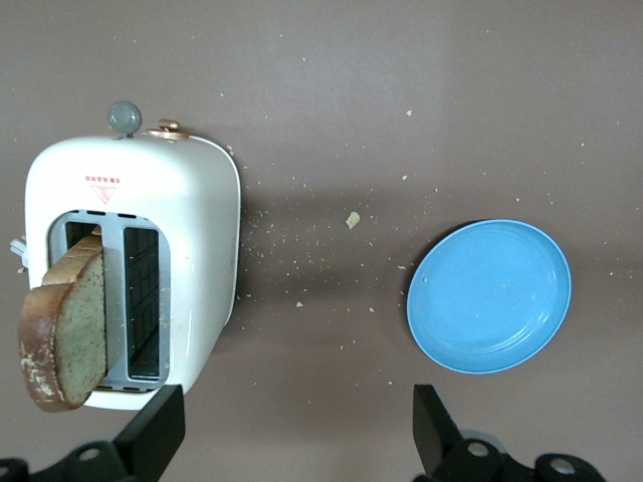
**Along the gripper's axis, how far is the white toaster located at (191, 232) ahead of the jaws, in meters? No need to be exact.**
That'd be 0.13 meters.

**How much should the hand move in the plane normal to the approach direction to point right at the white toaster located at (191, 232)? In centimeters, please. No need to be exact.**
Shift 9 centimeters to the left and 6 centimeters up.

